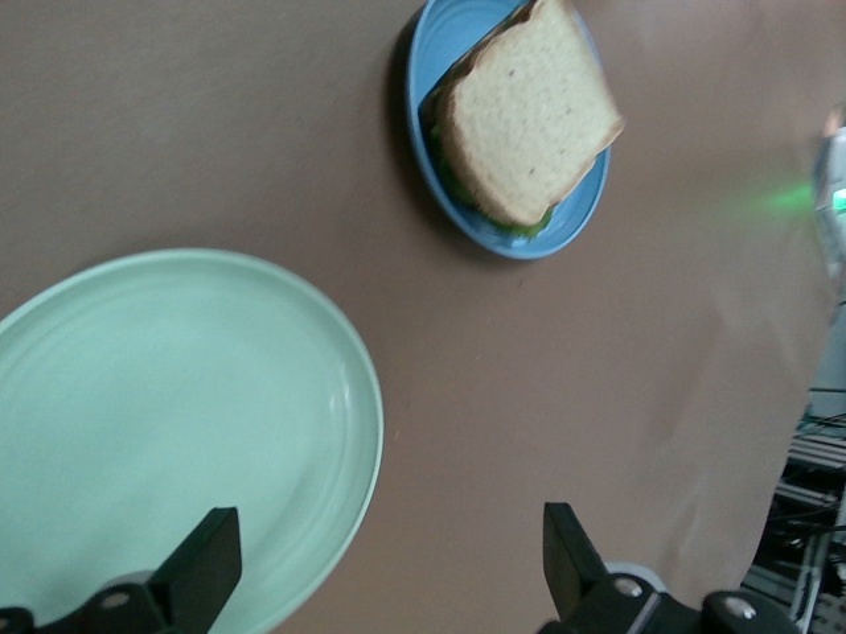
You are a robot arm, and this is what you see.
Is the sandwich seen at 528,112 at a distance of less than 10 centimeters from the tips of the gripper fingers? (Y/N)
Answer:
N
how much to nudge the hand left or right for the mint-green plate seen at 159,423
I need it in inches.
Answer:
left: 5
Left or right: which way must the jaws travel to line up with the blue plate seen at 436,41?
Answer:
right
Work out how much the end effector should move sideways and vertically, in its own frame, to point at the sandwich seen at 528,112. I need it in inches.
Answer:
right: 3; up: 7
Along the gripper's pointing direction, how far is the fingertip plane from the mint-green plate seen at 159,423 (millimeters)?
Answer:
87
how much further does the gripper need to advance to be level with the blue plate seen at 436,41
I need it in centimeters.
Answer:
20
